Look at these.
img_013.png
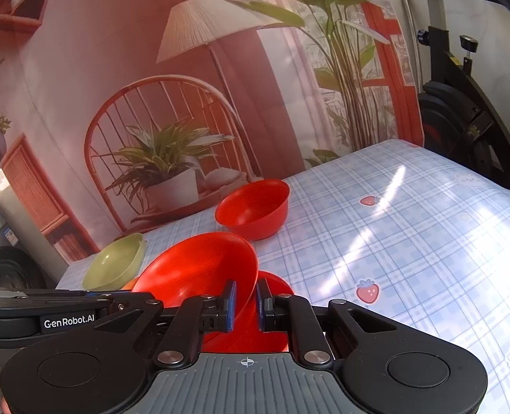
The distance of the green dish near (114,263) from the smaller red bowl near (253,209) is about 31.9 centimeters.
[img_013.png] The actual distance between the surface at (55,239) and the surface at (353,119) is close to 96.1 centimeters.
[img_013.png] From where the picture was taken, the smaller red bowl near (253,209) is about 41.2 centimeters away.
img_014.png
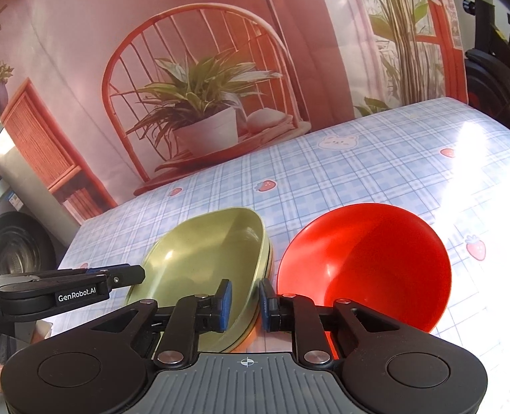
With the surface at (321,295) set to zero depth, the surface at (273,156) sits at 22.3 centimeters.
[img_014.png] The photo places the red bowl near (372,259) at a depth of 18.5 centimeters.
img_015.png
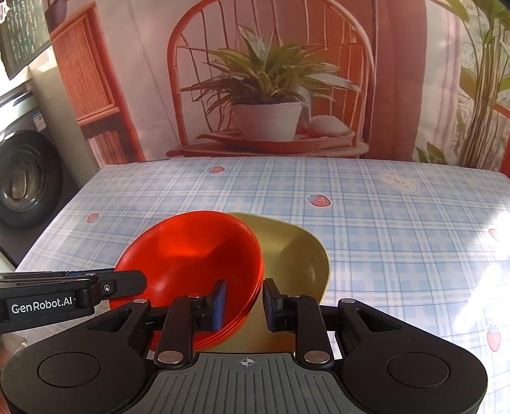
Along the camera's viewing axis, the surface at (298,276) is 20.9 centimeters out.
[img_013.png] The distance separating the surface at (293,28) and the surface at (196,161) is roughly 40.1 centimeters.
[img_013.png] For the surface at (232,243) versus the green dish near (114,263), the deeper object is the green dish near (114,263).
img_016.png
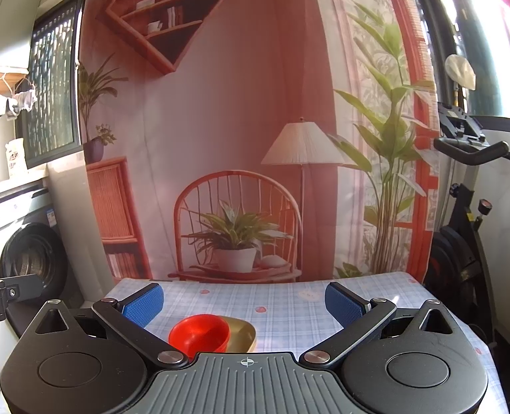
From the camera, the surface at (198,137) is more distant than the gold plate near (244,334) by 24.5 centimeters.
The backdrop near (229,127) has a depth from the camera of 69.6 centimeters.
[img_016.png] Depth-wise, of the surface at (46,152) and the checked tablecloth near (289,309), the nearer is the checked tablecloth near (289,309).
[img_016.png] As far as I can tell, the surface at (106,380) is 3.9 centimeters from the camera.
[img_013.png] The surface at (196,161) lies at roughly 58.9 centimeters from the camera.
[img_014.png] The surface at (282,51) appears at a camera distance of 43.2 centimeters.
